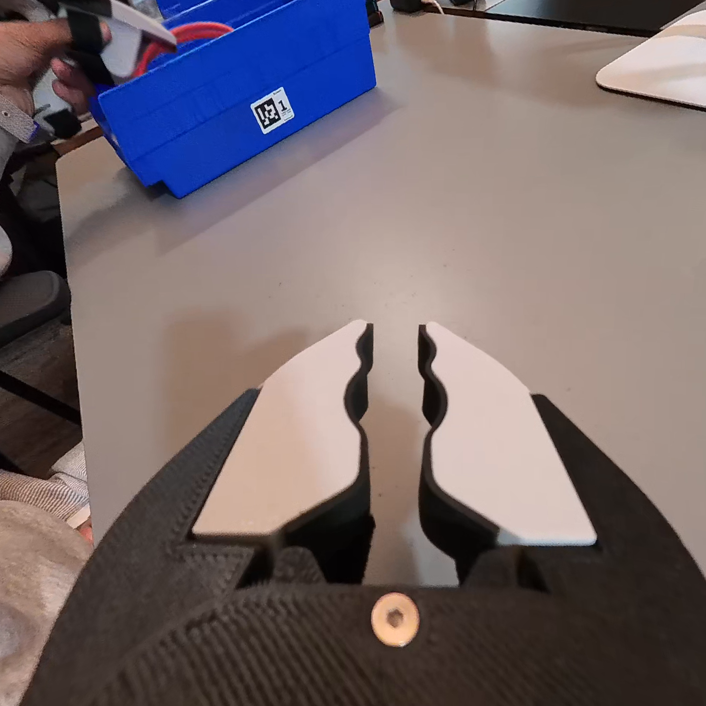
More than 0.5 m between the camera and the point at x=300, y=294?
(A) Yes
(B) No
B
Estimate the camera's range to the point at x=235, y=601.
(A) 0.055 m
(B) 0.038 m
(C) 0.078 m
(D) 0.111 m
A
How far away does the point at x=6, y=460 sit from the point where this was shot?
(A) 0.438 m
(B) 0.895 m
A
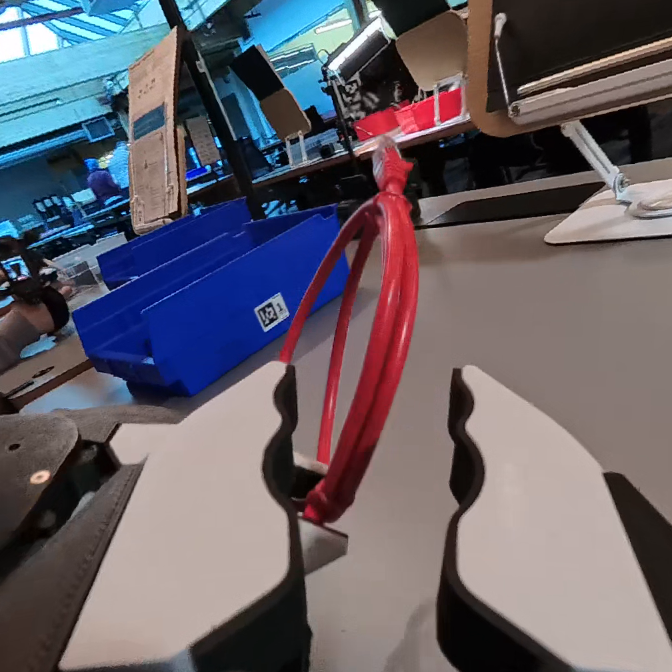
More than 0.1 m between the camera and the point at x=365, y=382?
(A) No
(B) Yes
B
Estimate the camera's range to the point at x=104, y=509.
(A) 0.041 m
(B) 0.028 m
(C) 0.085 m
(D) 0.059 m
C
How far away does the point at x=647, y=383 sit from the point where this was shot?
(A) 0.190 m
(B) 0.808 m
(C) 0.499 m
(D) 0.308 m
D
